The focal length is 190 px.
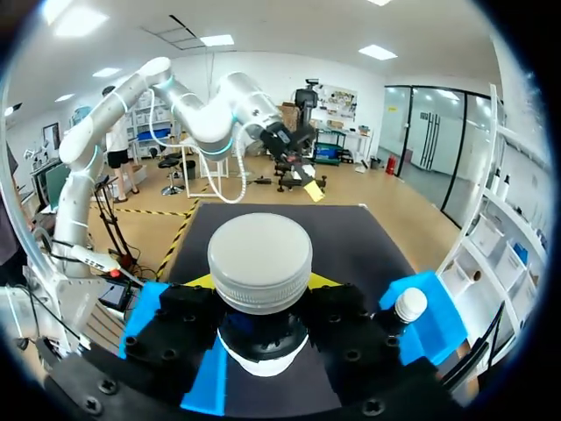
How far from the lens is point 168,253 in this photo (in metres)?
1.385

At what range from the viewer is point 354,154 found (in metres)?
4.167

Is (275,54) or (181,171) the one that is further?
(275,54)

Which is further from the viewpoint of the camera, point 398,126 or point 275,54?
point 398,126

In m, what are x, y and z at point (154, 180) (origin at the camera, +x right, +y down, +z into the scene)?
(-1.937, -0.423, 2.657)

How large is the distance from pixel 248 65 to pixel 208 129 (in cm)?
404.8

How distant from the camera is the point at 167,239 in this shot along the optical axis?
5.051ft

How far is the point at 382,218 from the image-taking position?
81.81 inches

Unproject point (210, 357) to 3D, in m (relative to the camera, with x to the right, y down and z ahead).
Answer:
(-0.103, 0.261, 0.226)

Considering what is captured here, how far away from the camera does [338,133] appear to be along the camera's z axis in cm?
387.1

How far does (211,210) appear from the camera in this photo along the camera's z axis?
2.084 ft

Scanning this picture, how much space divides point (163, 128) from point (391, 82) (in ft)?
18.564

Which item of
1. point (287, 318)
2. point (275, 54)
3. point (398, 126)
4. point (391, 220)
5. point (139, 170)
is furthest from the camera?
point (398, 126)

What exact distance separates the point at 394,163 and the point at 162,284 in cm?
471.9

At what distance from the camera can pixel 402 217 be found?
210.5cm

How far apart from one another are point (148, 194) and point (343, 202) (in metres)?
2.740

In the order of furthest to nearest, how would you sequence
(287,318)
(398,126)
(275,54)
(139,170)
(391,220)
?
1. (398,126)
2. (275,54)
3. (139,170)
4. (391,220)
5. (287,318)

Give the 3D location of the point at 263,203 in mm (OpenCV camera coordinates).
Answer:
(-88, -30, 2310)

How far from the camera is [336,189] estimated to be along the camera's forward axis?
107.22 inches

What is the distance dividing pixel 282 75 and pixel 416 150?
3.392m

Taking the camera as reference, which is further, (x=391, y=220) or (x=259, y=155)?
(x=259, y=155)

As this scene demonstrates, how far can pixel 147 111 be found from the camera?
308.8cm

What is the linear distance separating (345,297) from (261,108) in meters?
0.396
